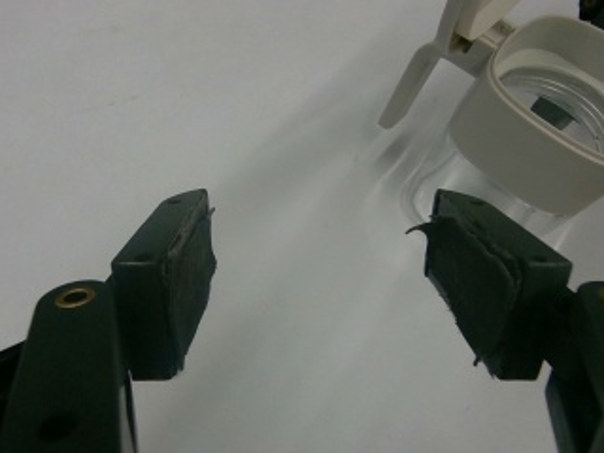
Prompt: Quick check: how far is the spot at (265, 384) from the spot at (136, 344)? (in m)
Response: 0.136 metres

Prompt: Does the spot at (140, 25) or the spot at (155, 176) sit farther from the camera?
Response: the spot at (140, 25)

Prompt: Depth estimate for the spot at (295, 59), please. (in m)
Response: 0.308 metres

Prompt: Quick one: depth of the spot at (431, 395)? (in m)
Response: 0.206 metres

